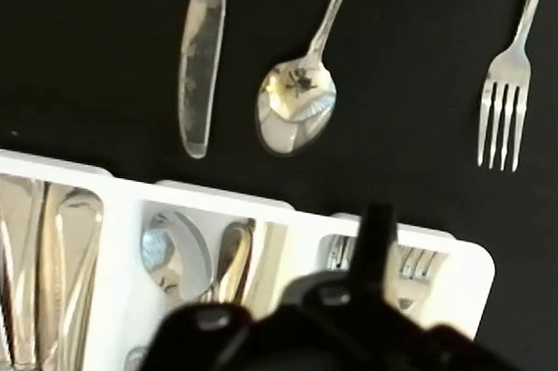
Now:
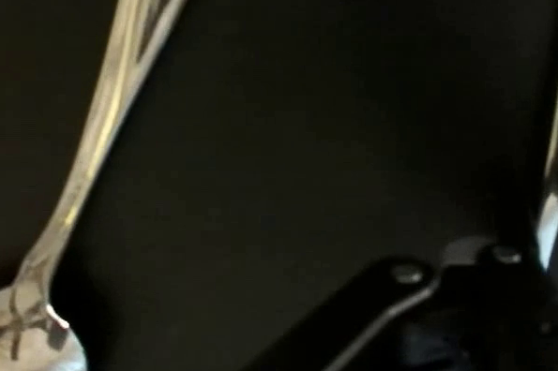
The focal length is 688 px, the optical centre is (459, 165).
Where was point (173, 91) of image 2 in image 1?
out of view
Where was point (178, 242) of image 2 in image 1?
[372, 42]
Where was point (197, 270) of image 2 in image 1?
[380, 56]
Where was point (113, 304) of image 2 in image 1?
[340, 75]
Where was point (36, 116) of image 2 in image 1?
out of view
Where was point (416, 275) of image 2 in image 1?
on the gripper
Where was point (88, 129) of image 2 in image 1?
out of view
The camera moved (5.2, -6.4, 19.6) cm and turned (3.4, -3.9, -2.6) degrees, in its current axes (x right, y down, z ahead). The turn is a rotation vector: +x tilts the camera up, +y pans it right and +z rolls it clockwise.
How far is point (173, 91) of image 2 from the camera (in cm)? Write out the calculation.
Same point in image 1: out of view, so can't triangulate
Depth by eye ≈ 16.1 cm
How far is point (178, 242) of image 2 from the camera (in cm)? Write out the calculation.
Same point in image 1: (372, 42)
Lens distortion: small
Without the rotation = (372, 42) rotated by (-3.4, 3.9, 2.6) degrees = (424, 82)
Shift in x = 424 − 178 = 246 px
Pixels from centre = 424 − 459 = -35 px
Depth = (focal length × move right − pixels from centre × move ahead) ÷ shift = (688 × 5.2 − (-35) × 19.6) ÷ 246 = (3577.6 − (-686)) ÷ 246 = 4263.6 ÷ 246 = 17.3 cm
